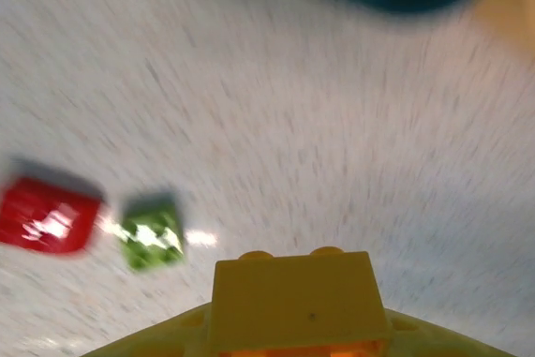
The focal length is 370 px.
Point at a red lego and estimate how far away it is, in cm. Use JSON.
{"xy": [48, 218], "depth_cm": 18.8}
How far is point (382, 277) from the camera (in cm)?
28.4
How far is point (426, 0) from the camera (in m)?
0.148
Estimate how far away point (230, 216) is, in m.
0.232
